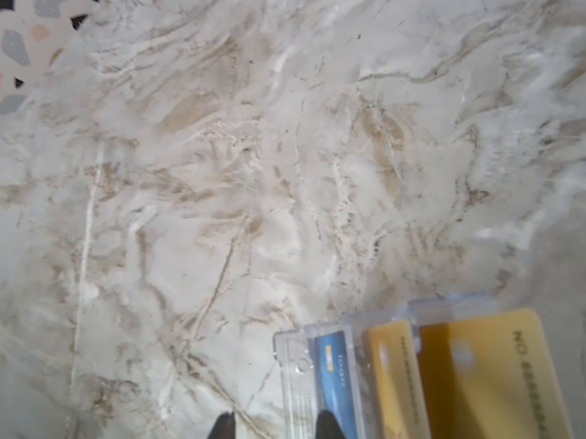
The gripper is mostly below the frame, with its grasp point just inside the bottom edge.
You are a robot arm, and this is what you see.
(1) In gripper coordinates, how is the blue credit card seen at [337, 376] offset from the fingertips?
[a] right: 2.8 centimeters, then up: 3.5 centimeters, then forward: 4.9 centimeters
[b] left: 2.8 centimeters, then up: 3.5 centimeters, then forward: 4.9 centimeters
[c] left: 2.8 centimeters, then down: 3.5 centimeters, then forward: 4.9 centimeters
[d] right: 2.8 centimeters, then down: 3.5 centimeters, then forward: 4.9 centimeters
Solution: [d] right: 2.8 centimeters, then down: 3.5 centimeters, then forward: 4.9 centimeters
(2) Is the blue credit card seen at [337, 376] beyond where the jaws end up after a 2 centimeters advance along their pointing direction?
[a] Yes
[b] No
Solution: [a] Yes
